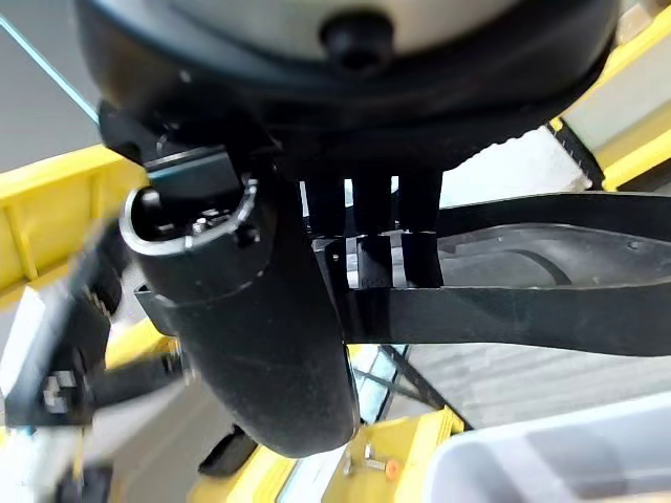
<question>What's the camera's distance to the spot at (x=308, y=214)? I need it in inches. Just the number.</question>
<answer>4.3</answer>
<question>How far back from the lens is the spot at (x=533, y=471)? I need it in inches. Just the number.</question>
<answer>15.0</answer>
<question>distance camera the spot at (x=371, y=313)
I need it in inches. Just the number.</question>
<answer>3.9</answer>
<question>Give me the range from the camera to the spot at (x=651, y=268). I need it in inches. Just the number.</question>
<answer>4.8</answer>
